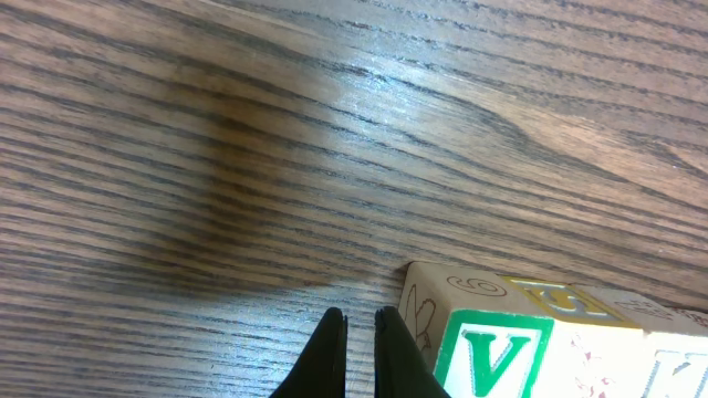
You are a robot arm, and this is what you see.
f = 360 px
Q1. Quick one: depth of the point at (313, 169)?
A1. I'd estimate 102 mm.

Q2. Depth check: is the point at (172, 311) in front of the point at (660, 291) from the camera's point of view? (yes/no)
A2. yes

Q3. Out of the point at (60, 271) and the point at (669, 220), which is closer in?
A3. The point at (60, 271) is closest.

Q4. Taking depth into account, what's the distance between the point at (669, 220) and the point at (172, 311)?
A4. Close to 169 mm.

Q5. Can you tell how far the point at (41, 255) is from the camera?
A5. 94 mm, roughly.

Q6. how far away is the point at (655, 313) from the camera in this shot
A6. Somewhere near 112 mm.

